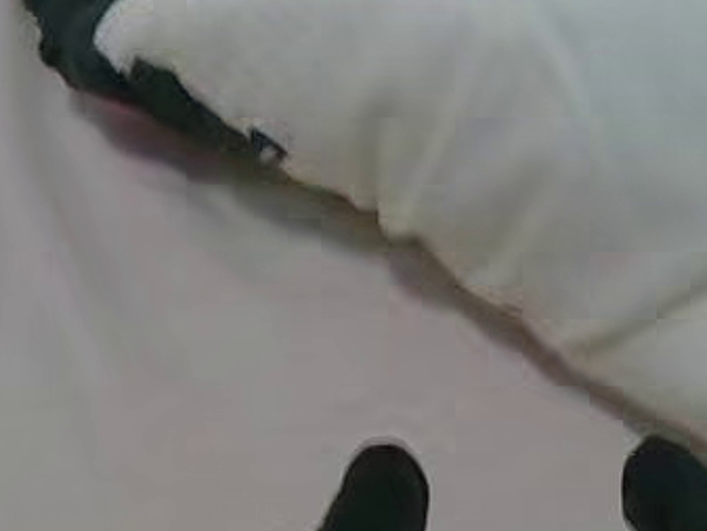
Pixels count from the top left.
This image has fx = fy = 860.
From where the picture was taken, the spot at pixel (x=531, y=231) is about twenty-four centimetres away.
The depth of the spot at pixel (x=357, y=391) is twenty-nine centimetres.
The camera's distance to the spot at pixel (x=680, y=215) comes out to twenty-two centimetres.
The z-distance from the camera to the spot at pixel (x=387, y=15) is twenty-four centimetres.
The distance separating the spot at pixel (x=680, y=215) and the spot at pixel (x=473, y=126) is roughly six centimetres.
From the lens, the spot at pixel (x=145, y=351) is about thirty-two centimetres away.
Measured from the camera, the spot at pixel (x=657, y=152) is twenty-one centimetres away.
